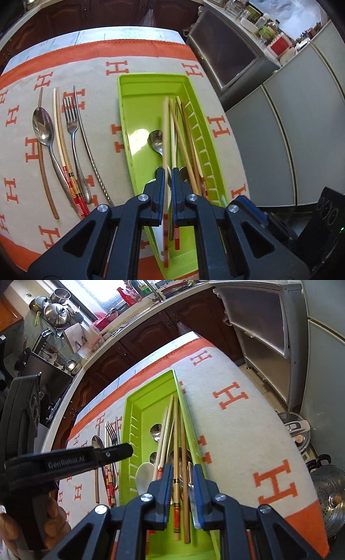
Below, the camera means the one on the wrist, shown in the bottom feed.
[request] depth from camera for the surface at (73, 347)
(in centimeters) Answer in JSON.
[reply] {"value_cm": 92.0}
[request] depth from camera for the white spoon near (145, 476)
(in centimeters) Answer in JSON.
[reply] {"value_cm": 20.7}
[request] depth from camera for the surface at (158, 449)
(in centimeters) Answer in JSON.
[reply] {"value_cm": 21.6}
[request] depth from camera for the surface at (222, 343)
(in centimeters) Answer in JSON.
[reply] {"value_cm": 97.9}
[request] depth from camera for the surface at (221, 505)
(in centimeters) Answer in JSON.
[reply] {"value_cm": 6.8}
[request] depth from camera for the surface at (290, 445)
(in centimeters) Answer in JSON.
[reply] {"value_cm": 13.7}
